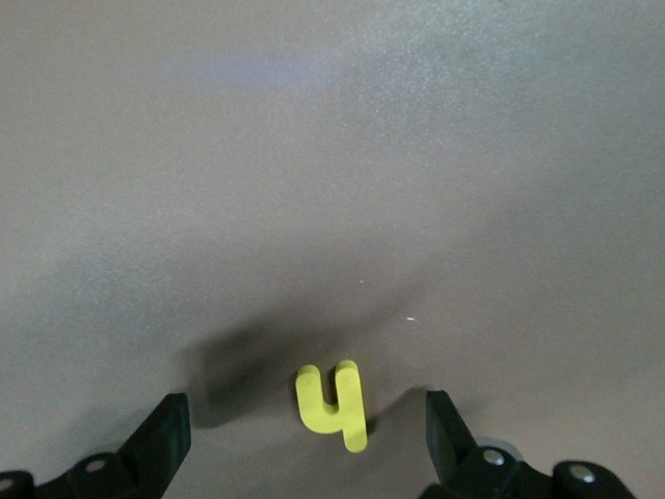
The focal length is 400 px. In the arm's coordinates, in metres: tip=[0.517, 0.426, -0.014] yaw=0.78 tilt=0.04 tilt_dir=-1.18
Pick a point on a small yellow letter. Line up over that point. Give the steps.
Small yellow letter: pixel (343, 416)
Where the gripper would land: (308, 397)
Gap right in the picture ~ 0.014 m
Gap up in the picture ~ 0.000 m
Picture right, in the arm's axes = (cos(yaw), sin(yaw)) = (cos(0.78), sin(0.78)) = (0.711, 0.703)
Picture up, in the arm's axes = (-sin(yaw), cos(yaw)) = (-0.703, 0.711)
Move = gap right * picture right + gap up * picture up = 0.014 * (0.711, 0.703) + 0.000 * (-0.703, 0.711) = (0.010, 0.010) m
Goal = tip + move = (0.517, 0.426) + (0.010, 0.010) = (0.527, 0.436) m
Distance to move = sqrt(0.010**2 + 0.010**2) = 0.014 m
Lined up before the move (within 0.02 m)? 0.014 < 0.02, so yes
